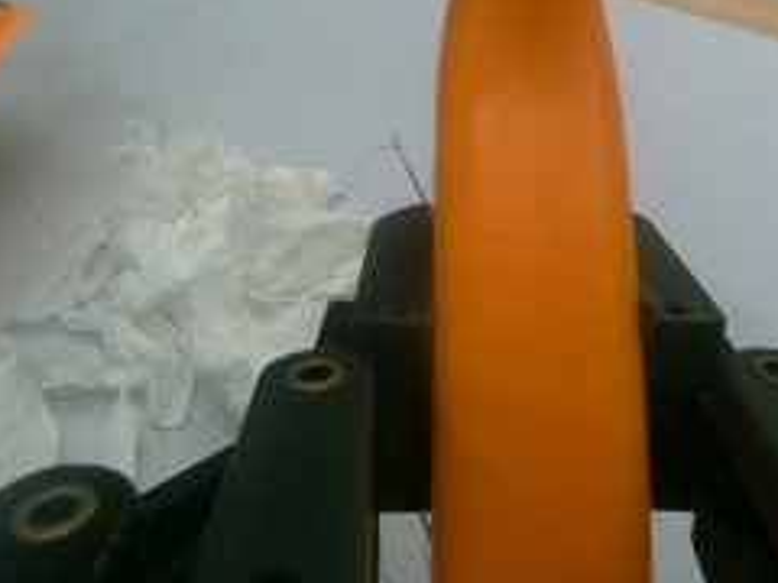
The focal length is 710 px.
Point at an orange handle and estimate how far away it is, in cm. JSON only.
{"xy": [542, 464], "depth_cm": 7.0}
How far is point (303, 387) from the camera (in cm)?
7.0
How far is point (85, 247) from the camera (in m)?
0.270
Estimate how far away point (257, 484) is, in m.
0.057
